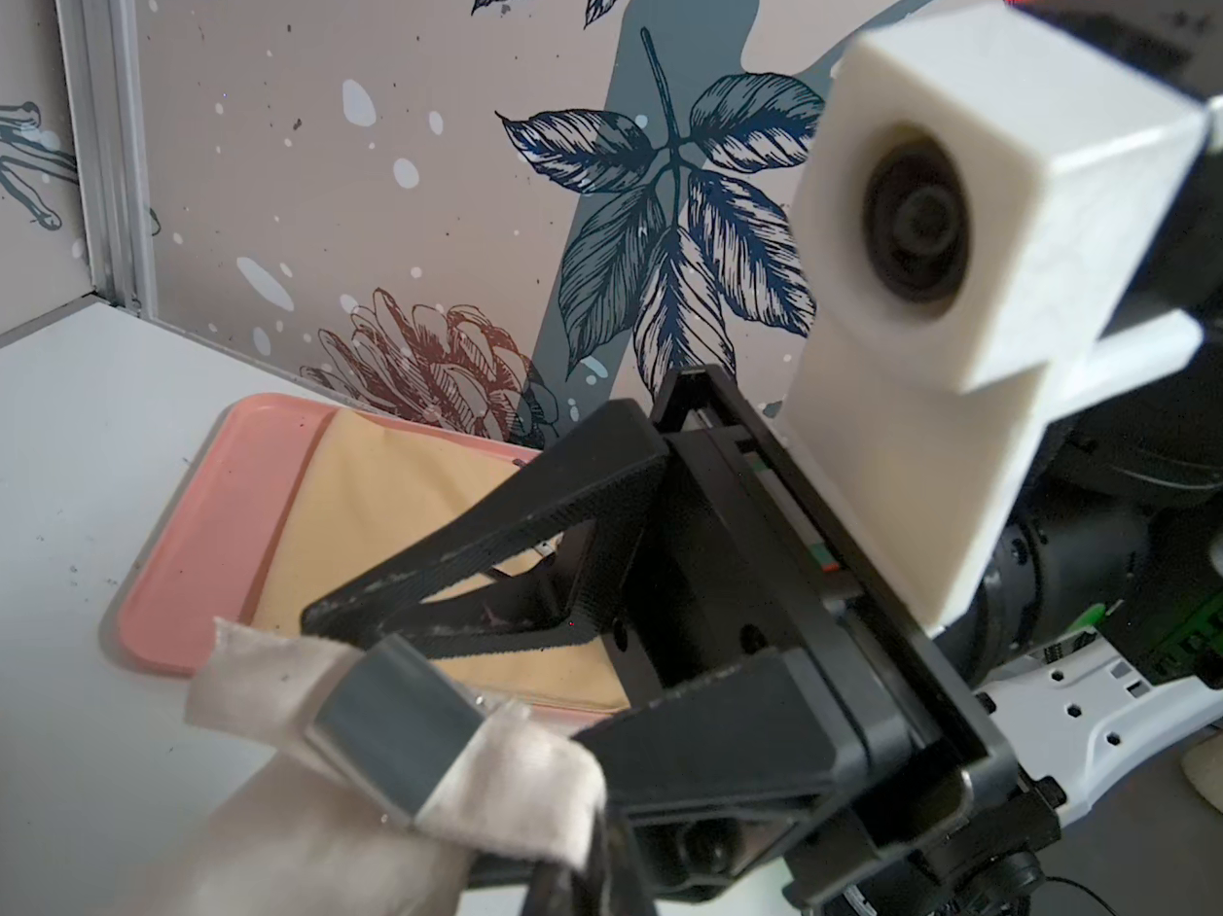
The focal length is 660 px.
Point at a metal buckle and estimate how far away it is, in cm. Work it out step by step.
Position in the image: (396, 739)
Edge pixels: (342, 678), (449, 771)
Apparent span = √((449 - 342)² + (771 - 678)²) = 142 px
Real span ≈ 2.0 cm
Depth = focal length × real span / apparent span = 660 × 2.0 / 142 = 9.3 cm
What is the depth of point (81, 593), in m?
0.412
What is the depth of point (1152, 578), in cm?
17.2
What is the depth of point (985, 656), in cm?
15.0
